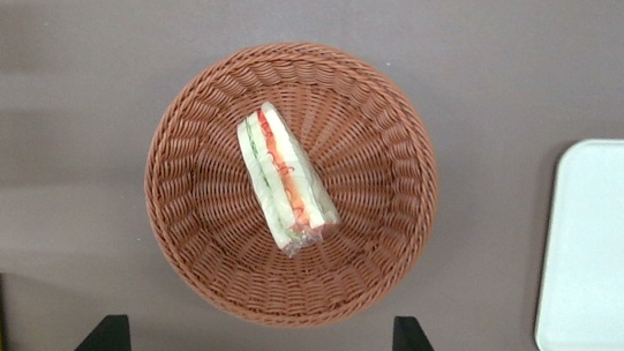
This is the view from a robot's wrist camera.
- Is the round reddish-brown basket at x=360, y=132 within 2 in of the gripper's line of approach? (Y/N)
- N
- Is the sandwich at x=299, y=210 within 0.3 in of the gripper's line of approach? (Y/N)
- N
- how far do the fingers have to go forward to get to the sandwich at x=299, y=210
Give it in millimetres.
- About 222 mm, forward only.
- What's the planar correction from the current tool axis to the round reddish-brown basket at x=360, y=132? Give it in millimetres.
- Move 80 mm to the right and 49 mm up.
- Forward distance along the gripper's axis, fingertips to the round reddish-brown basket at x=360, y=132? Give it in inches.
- Close to 12.9 in.
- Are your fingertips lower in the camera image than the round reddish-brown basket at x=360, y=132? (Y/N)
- Y.
